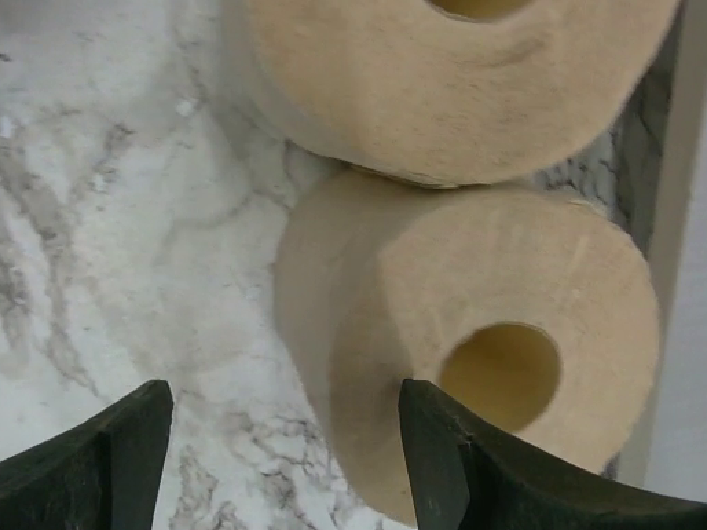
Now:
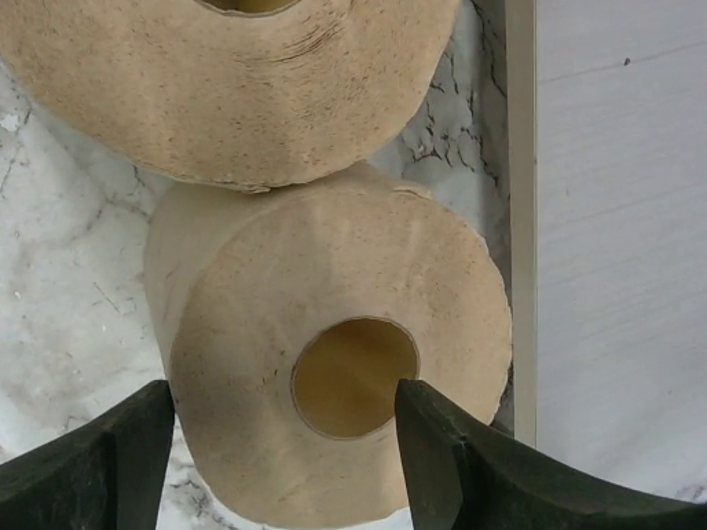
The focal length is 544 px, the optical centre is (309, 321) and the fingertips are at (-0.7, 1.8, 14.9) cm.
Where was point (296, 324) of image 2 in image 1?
[454, 319]
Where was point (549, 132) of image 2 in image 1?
out of view
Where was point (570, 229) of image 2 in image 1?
out of view
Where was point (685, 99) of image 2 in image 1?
out of view
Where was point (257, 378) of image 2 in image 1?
[407, 367]
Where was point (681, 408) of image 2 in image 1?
out of view
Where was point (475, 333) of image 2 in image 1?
[620, 356]
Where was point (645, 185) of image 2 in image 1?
out of view
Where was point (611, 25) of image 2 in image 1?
out of view
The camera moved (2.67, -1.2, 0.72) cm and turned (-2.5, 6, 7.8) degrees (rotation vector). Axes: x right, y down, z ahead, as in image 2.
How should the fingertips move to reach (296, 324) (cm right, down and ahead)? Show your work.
Same point in image 1: (454, 319)
Lens distortion: small
With the camera's turn undone = (454, 319) rotated by (2.5, -6, -7.8) degrees = (392, 280)
Disparity in x = 392 - 296 = 96 px
Pixels from centre = 392 - 309 = 83 px
Depth = (focal length * move right - pixels from centre * move ahead) / disparity = (544 * 2.67 - 83 * 0.72) / 96 = (1452.48 - 59.76) / 96 = 1392.72 / 96 = 14.5 cm
Right of the camera = (x - centre x) * depth / focal length = (296 - 309) * 14.5 / 544 = -0.3 cm
Down from the camera = (y - centre y) * depth / focal length = (324 - 321) * 14.5 / 544 = 0.1 cm
Offset = (right, down, depth) - fingertips = (-0.3, 0.1, 14.5) - (-0.7, 1.8, 14.9) = (0.4, -1.7, -0.4) cm
Between the fingers? maybe
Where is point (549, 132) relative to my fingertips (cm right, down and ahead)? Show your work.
Same point in image 1: out of view, so can't triangulate
Depth: about 19.6 cm
Right of the camera: about 8.8 cm
Down from the camera: about -6.9 cm
Offset = (right, down, depth) - fingertips = (8.8, -6.9, 19.6) - (-0.7, 1.8, 14.9) = (9.5, -8.7, 4.7) cm
Between the fingers? no
